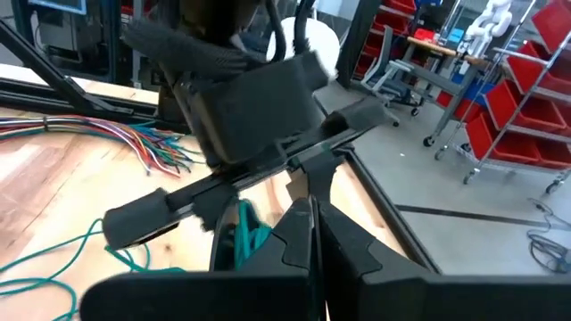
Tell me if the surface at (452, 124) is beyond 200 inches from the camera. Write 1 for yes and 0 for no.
0

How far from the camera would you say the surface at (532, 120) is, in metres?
Around 2.392 metres.

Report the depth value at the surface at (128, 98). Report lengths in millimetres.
Around 592 millimetres.

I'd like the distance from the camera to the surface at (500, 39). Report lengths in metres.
Around 2.672 metres.

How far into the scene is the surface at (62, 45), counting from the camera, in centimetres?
Around 202.8 centimetres.

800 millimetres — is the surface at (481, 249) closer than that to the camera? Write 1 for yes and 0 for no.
0

